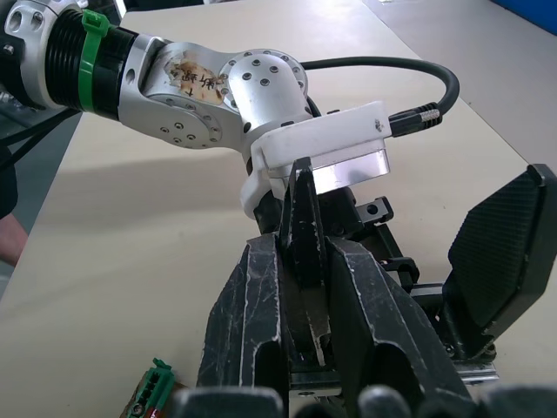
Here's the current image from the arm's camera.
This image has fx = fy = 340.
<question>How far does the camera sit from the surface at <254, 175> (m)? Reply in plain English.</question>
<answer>The surface at <254, 175> is at a depth of 0.173 meters.</answer>
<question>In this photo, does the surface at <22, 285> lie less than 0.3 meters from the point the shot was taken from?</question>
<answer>Yes.</answer>
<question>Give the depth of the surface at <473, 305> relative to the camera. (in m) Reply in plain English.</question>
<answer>In this image, the depth of the surface at <473, 305> is roughly 0.103 meters.</answer>
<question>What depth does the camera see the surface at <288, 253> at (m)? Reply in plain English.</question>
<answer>The surface at <288, 253> has a depth from the camera of 0.085 meters.</answer>
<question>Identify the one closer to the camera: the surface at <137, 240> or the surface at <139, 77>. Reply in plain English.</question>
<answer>Measured from the camera, the closer of the surface at <137, 240> and the surface at <139, 77> is the surface at <139, 77>.</answer>
